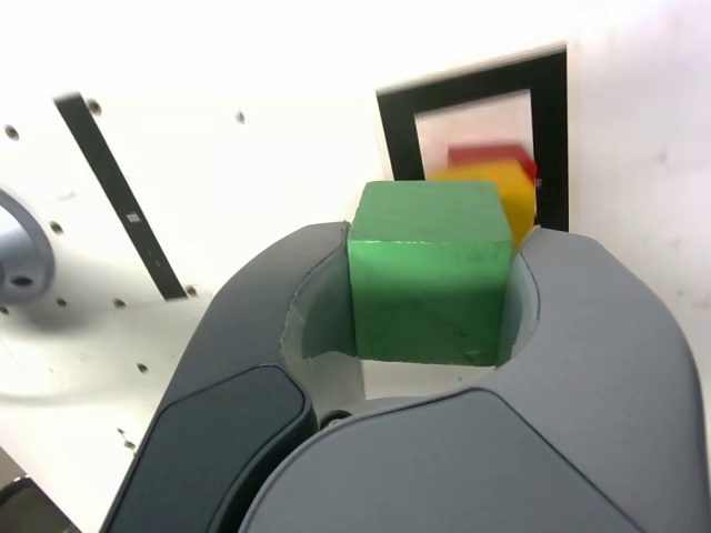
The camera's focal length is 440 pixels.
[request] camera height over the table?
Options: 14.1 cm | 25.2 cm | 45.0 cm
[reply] 25.2 cm
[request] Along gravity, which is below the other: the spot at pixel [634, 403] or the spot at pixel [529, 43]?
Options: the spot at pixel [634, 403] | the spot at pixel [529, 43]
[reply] the spot at pixel [529, 43]
